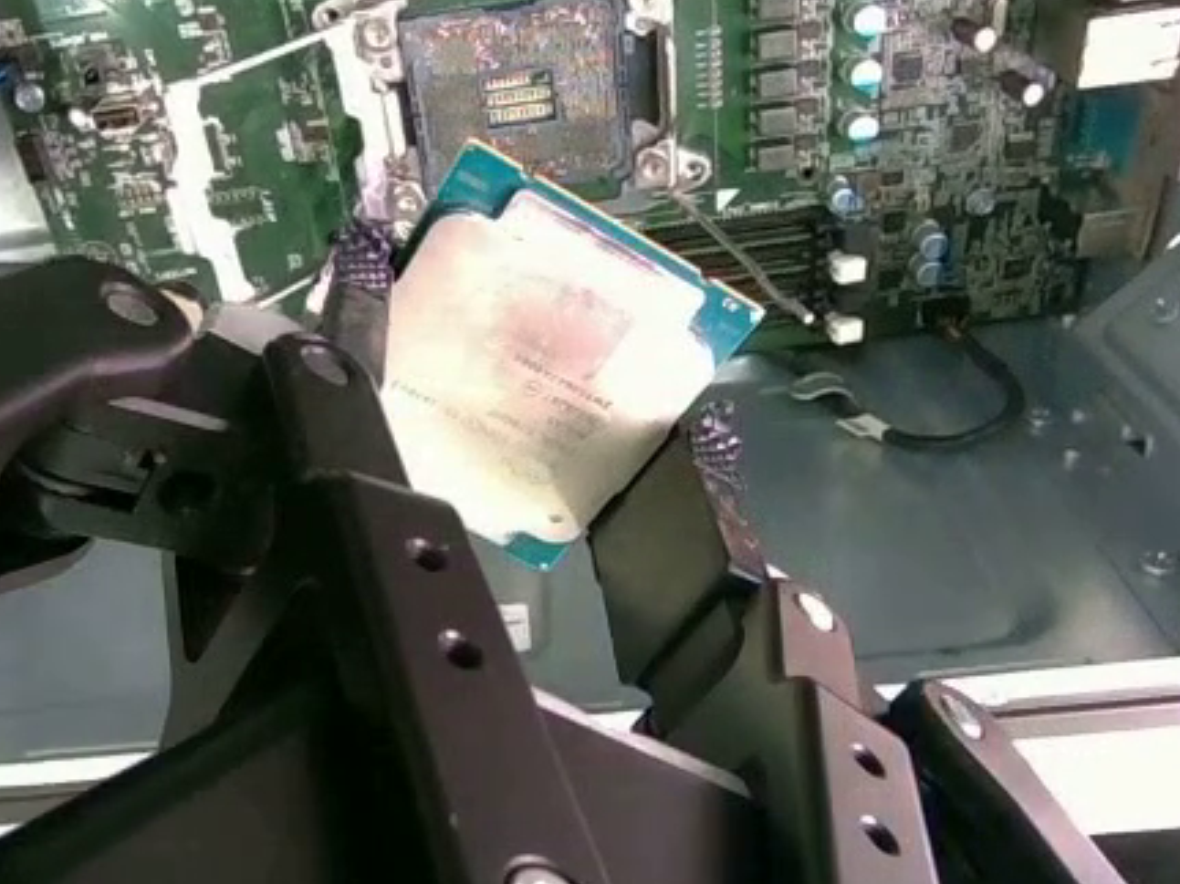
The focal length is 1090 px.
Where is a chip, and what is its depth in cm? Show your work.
Pixel: (548, 368)
Opposite edges: (394, 284), (657, 442)
Size in the image = √((657 - 394)² + (442 - 284)²) = 307 px
Physical size ≈ 4.2 cm
Distance from the camera = focal length × physical size / size in the image = 1090 × 4.2 / 307 = 14.9 cm
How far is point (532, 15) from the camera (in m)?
0.282
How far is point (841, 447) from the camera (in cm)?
30.4
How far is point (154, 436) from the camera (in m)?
0.101
